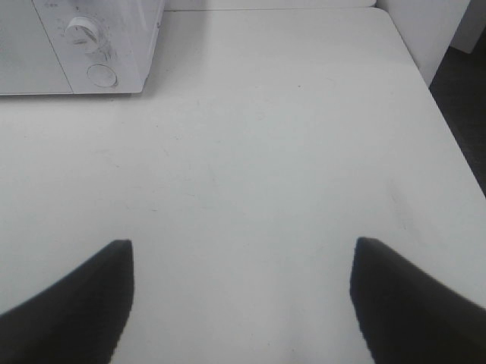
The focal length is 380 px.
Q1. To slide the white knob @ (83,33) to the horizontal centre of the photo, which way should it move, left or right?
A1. Right.

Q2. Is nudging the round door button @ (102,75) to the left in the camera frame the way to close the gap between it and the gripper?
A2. No.

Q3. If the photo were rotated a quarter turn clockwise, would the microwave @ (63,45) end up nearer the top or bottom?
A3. Top.

